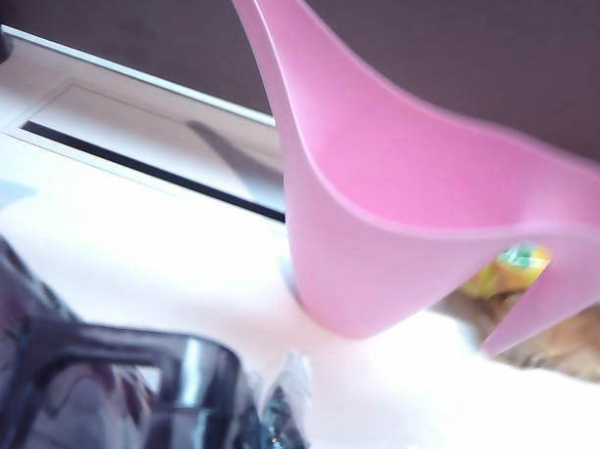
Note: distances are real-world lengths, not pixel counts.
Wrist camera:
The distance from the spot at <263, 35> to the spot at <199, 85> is 32.5 centimeters.
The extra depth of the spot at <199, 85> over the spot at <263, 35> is 30.1 centimeters.
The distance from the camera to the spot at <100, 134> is 50.8 centimeters.
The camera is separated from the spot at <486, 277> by 39.4 centimeters.
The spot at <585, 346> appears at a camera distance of 38.8 centimeters.
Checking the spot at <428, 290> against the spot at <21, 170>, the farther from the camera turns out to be the spot at <21, 170>.
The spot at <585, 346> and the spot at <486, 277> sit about 10.4 centimeters from each other.
